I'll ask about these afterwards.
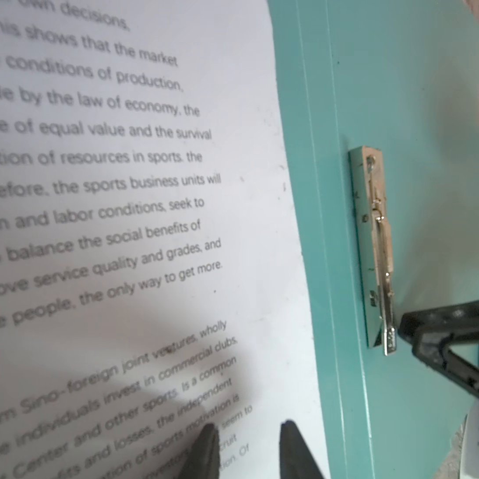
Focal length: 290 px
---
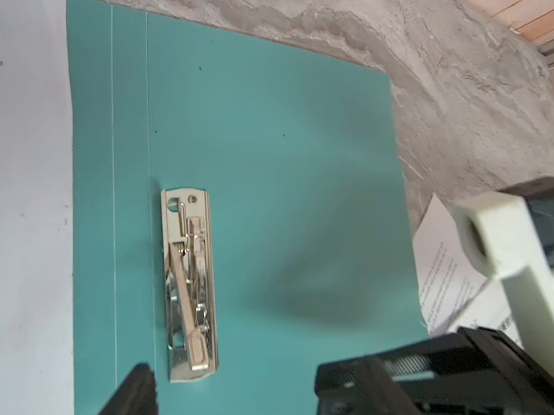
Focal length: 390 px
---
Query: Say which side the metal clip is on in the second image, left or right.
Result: left
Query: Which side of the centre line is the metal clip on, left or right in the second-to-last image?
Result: right
